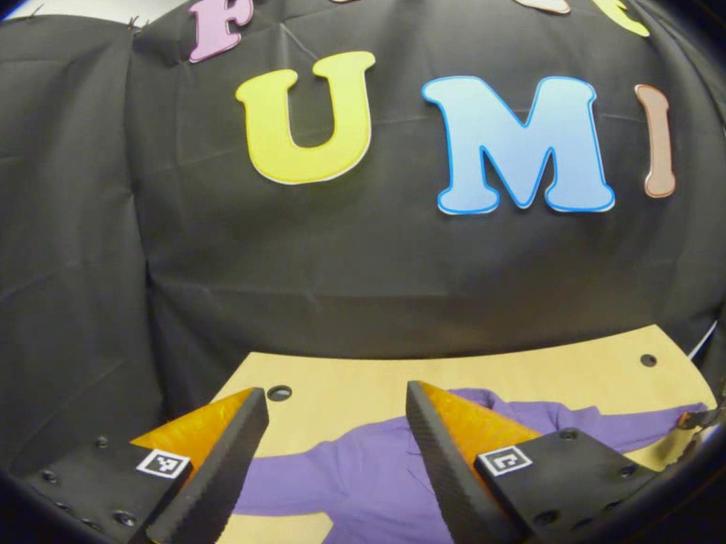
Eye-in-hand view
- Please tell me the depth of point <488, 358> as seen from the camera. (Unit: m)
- 0.685 metres.
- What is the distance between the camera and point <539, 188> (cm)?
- 56.1 centimetres.
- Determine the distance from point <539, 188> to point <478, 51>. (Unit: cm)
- 39.4 centimetres.
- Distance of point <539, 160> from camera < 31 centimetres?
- No.
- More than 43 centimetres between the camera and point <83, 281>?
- Yes.
